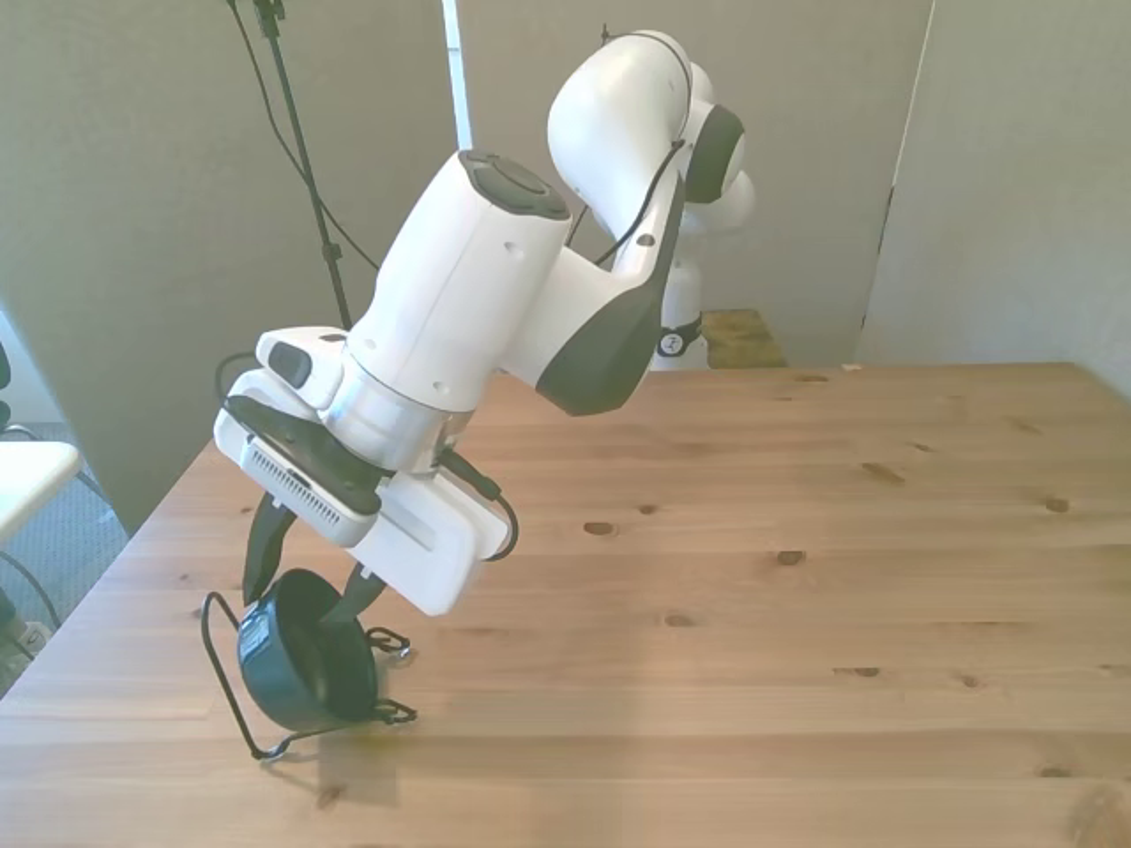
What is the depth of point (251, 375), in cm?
42.8
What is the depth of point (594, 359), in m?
0.441
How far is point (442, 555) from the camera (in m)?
0.415
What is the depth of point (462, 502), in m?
0.416
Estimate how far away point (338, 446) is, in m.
0.410
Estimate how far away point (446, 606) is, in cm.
42.3
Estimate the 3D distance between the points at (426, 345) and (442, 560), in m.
0.132
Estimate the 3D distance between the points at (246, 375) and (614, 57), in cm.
40.1
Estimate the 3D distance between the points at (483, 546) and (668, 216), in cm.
29.7
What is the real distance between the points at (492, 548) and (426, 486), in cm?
5.5
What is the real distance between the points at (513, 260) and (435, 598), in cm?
20.8
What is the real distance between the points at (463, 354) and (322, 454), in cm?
12.6
